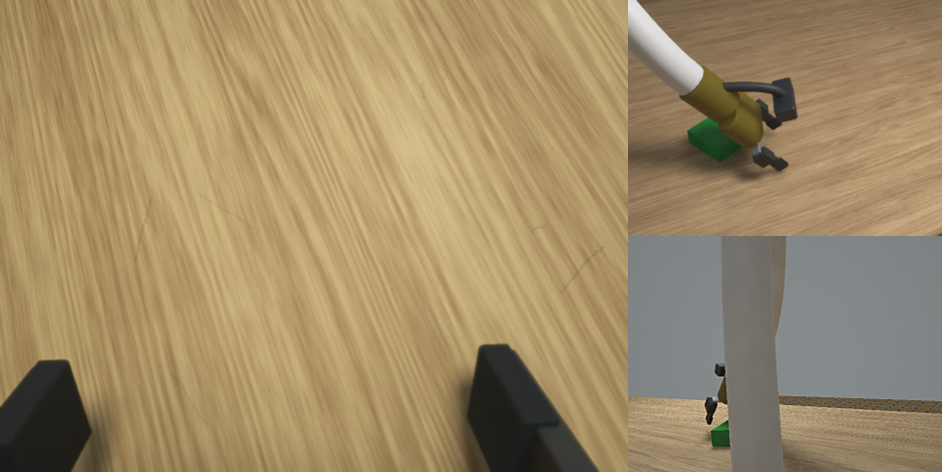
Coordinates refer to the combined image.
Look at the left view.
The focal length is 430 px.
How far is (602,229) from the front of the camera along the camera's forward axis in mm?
105

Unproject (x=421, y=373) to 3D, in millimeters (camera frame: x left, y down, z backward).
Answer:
(-26, 32, -101)

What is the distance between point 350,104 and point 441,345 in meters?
0.07

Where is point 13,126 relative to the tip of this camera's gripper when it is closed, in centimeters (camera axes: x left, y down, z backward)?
(8.7, -6.6, -4.6)

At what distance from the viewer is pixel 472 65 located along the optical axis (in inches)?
4.77

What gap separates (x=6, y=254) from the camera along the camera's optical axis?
0.405 ft

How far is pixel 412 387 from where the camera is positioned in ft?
0.33

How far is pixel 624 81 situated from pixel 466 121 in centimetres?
4.2

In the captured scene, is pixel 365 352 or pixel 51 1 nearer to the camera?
pixel 365 352

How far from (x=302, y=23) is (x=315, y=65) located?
16 millimetres

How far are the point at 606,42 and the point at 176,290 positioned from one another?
13.5 centimetres

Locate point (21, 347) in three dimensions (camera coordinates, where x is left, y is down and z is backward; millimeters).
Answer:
(79, 30, -115)

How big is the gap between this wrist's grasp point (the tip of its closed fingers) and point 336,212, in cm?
4.8

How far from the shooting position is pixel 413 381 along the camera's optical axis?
0.10 meters

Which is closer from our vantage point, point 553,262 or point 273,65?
point 553,262

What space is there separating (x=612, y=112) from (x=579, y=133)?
0.034 ft

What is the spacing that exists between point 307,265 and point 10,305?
0.08 metres

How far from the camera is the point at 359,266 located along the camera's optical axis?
11.0 centimetres

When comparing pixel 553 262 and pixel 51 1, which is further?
pixel 51 1

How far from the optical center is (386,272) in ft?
0.36

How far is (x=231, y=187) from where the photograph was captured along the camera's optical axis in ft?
0.40

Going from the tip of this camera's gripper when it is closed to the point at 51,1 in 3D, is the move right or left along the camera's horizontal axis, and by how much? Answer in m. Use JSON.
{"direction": "left", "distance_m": 0.083}

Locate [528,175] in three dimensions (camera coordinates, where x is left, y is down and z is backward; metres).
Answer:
(-0.055, -0.016, -0.111)

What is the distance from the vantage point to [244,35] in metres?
0.13
